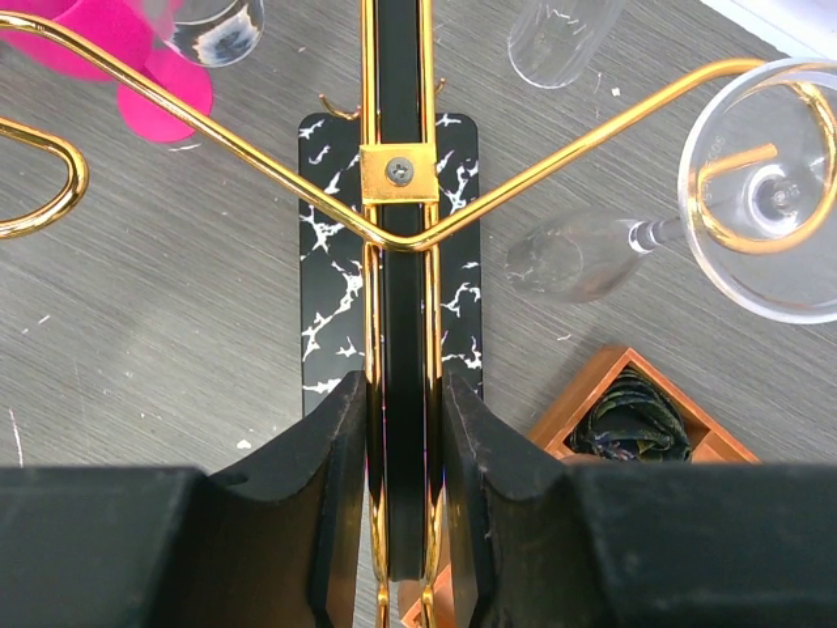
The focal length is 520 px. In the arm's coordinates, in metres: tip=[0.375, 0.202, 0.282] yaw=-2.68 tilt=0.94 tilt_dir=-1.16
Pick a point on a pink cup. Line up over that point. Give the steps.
Pink cup: pixel (111, 25)
Going straight down, the gripper lands at: (403, 381)
Gap right in the image ≈ -0.150 m
Gap up in the image ≈ 0.182 m
Image right, in the arm's axes = (cos(yaw), sin(yaw)) = (cos(-2.68), sin(-2.68)) = (-0.895, -0.445)
Image up, in the arm's axes = (-sin(yaw), cos(yaw)) = (0.445, -0.895)
Move = gap right × image right + gap up × image up = -0.150 × (-0.895, -0.445) + 0.182 × (0.445, -0.895) = (0.215, -0.096) m
Target = tip + move = (0.375, 0.202) + (0.215, -0.096) = (0.590, 0.106) m
Length of the move = √(0.215² + (-0.096)²) = 0.235 m
Lined up before the move (within 0.02 m)? 0.235 ≥ 0.02, so no
